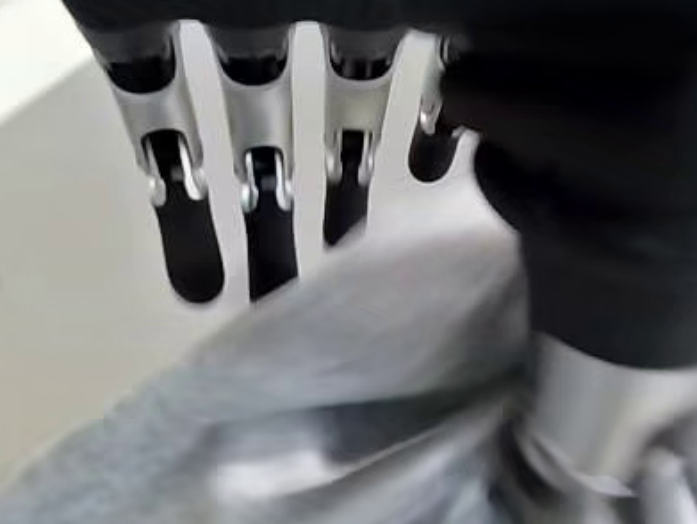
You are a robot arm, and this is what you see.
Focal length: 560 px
From the viewpoint, the surface at (630,455) is farther than the surface at (510,52) by approximately 3.9 cm.
Looking at the surface at (475,2) and the surface at (498,489), the one further back is the surface at (498,489).
The straight-line distance between the surface at (630,455) and the surface at (606,252) is 5.4 cm.
Measured from the camera, the surface at (606,252) is 7.6 cm away.
